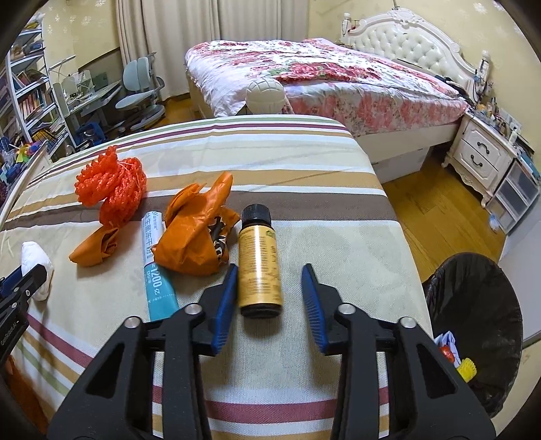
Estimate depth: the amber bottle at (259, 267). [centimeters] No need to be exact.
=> 11 centimetres
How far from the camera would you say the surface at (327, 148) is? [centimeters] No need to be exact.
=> 22 centimetres
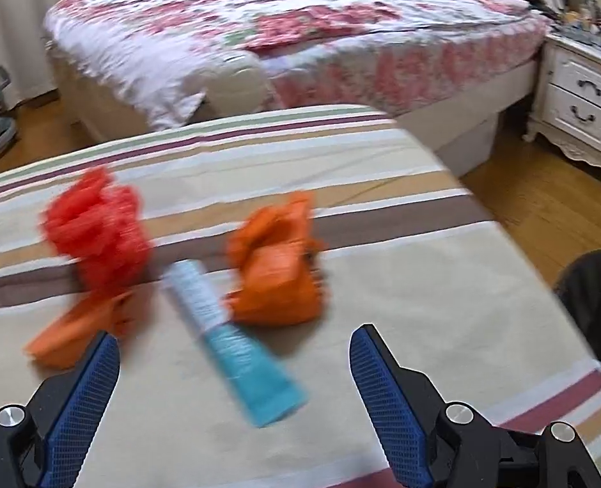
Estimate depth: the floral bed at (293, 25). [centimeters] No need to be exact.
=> 66 centimetres
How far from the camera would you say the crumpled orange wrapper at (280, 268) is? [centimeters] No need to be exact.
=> 17 centimetres
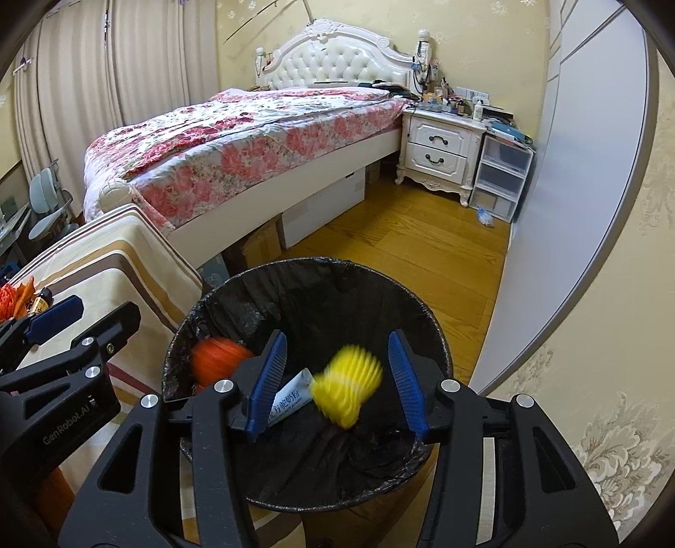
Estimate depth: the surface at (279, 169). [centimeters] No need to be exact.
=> 90 centimetres
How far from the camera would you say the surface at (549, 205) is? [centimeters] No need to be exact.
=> 58 centimetres
